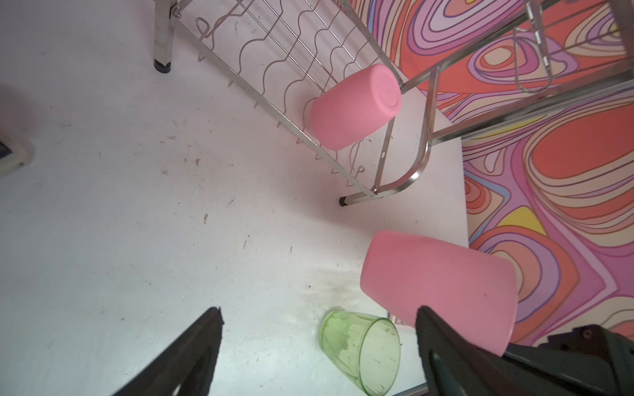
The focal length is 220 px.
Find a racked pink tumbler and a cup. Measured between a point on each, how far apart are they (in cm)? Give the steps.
Racked pink tumbler: at (355, 108), depth ≈ 26.0 cm
Cup: at (360, 341), depth ≈ 26.6 cm
Gap in the image plane ≈ 26.1 cm
Depth gap = 26.6 - 26.0 = 0.6 cm
Total distance = √(gap in the image plane² + depth gap²) = √(26.1² + 0.6²) = 26.1 cm
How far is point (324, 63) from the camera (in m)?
0.427
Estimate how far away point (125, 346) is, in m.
0.206
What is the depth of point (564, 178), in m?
0.627
